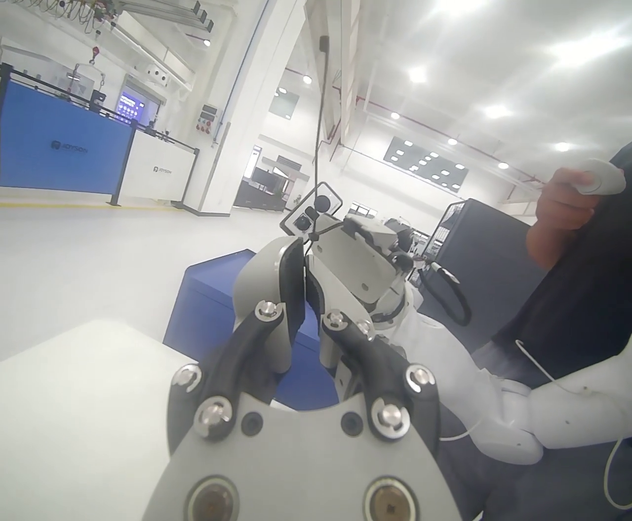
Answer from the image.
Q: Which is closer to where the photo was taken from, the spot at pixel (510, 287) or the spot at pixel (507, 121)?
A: the spot at pixel (510, 287)
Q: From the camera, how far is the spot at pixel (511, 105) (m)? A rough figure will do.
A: ~4.4 metres
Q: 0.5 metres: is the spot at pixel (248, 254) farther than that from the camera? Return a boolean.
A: true
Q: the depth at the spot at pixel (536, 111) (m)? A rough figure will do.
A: ~4.2 metres
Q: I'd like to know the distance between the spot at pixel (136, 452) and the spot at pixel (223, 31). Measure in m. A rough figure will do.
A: ~5.2 metres
